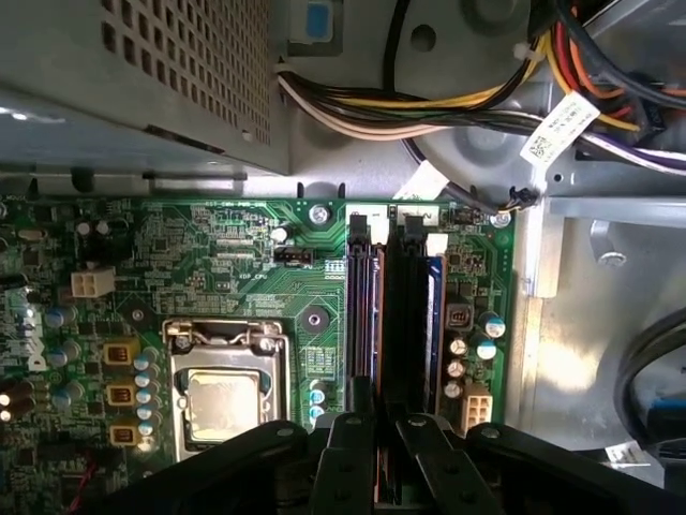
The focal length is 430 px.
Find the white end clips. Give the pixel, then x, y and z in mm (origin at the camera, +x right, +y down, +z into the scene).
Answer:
[378, 227], at (13, -12, 154)

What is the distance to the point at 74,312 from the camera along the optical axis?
0.177 metres

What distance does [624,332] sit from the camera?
7.55 inches

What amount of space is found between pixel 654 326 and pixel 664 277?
2.3 centimetres

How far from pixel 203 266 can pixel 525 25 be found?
162 millimetres

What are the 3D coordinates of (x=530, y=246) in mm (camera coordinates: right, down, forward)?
(78, -7, 177)

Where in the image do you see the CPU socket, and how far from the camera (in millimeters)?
[223,402], 178 millimeters

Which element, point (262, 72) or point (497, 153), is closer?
point (262, 72)

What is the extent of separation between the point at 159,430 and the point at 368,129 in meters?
0.154

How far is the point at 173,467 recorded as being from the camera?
0.286 ft

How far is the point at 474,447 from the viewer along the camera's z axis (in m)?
0.103

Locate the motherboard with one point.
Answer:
(213, 268)

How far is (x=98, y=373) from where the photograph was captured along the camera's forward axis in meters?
0.182

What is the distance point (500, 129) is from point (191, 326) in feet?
0.478

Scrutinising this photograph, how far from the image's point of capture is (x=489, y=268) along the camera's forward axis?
172 mm

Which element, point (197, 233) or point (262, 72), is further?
point (197, 233)

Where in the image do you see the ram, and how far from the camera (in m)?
(372, 323), 0.162 m

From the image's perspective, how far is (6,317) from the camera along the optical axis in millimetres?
179

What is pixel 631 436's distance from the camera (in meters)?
0.186

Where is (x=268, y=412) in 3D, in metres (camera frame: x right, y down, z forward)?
(-0.032, 0.064, 0.179)
